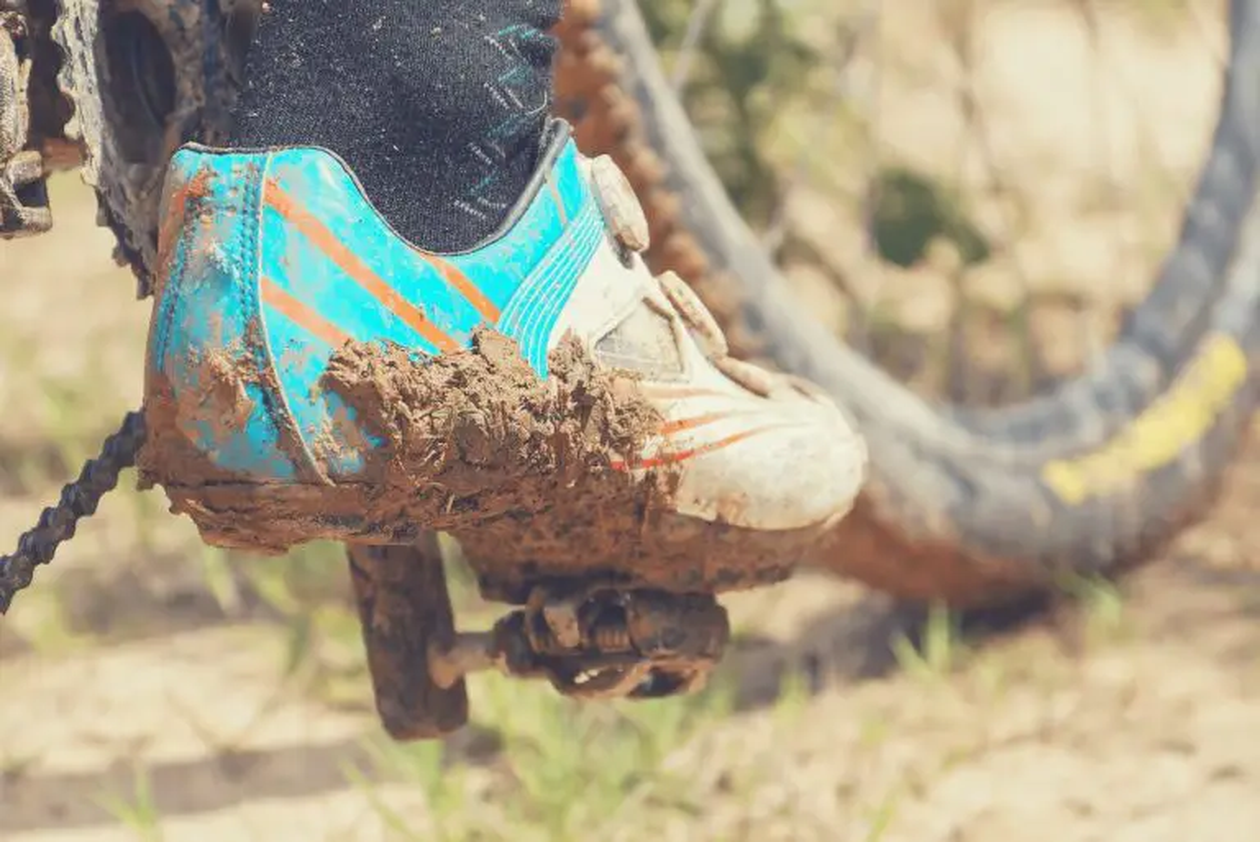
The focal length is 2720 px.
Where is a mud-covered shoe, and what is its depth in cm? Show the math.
Position in the image: (525, 286)
Endpoints: (156, 306), (855, 434)
Span in pixels = sqrt((855 - 156)^2 + (434 - 306)^2) = 711 px
True span: about 27.0 cm
Distance from the camera = focal length * true span / span in pixels = 2720 * 27.0 / 711 = 103.3 cm
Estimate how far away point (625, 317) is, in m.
1.135
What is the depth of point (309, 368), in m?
1.013
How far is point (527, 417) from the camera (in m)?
1.056
